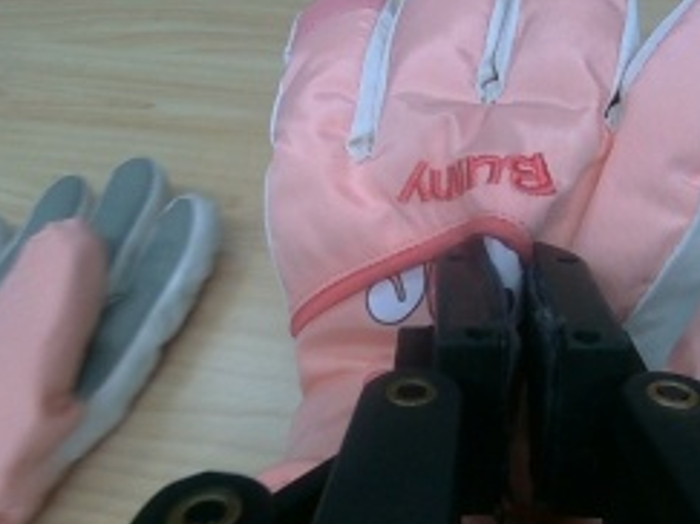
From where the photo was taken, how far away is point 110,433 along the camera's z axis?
24.6cm

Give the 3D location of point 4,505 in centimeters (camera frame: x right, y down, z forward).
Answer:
(-10.5, 7.5, 20.9)

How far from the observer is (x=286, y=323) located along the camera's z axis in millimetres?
261

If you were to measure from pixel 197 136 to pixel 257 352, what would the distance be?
137mm

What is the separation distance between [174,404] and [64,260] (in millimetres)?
65

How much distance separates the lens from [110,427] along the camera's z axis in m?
0.240

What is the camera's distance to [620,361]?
7.1cm

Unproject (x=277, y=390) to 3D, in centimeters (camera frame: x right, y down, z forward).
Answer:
(-2.6, 4.9, 24.4)

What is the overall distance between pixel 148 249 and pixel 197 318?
3.4 centimetres

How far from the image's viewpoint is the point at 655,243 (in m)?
0.108

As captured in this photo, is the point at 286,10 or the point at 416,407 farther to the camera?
the point at 286,10

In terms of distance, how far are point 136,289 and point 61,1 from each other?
0.278 metres

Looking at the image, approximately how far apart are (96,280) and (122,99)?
161 millimetres

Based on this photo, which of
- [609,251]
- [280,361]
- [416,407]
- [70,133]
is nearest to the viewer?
[416,407]

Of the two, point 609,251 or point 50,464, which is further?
point 50,464

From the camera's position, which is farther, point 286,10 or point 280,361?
point 286,10

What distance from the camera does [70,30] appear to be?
41.4 centimetres

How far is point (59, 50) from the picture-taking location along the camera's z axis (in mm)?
403

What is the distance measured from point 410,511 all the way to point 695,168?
8.6cm

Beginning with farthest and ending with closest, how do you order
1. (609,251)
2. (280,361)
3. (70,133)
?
1. (70,133)
2. (280,361)
3. (609,251)

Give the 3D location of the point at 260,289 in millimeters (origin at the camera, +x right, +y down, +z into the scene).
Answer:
(-36, 12, 274)

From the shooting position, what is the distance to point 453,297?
87mm

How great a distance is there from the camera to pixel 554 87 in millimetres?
122
